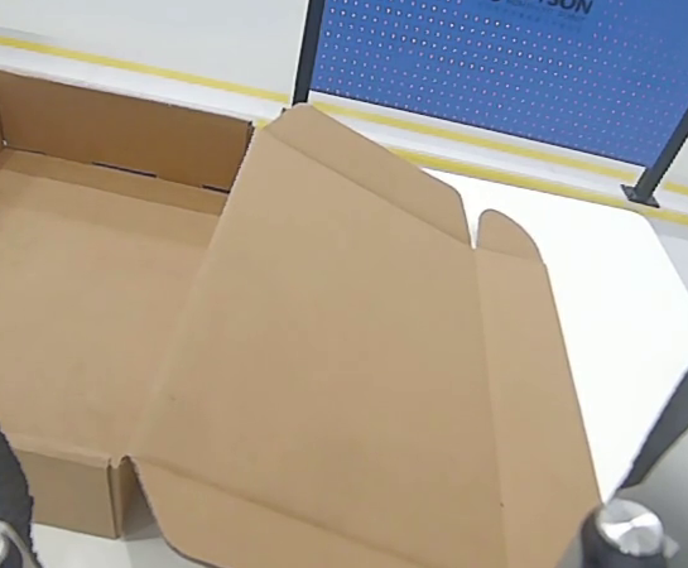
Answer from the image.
Q: What is the distance between the camera and point (193, 101)? Roughly is fine.
A: approx. 240 centimetres
Q: Which of these two is further from the camera: point (256, 388), point (116, 182)?
A: point (116, 182)
Q: Depth check: which is nearer the camera, point (652, 88) or point (569, 423)?
A: point (569, 423)
Q: Can you tell how far point (591, 381) is from the camera? Roughly is fine.
A: approx. 44 centimetres
Q: Report the depth value at point (172, 385). Roughly is fine.
A: approx. 27 centimetres
Q: How far does point (591, 381) sit from point (193, 101)? Roughly is fine.
A: approx. 224 centimetres
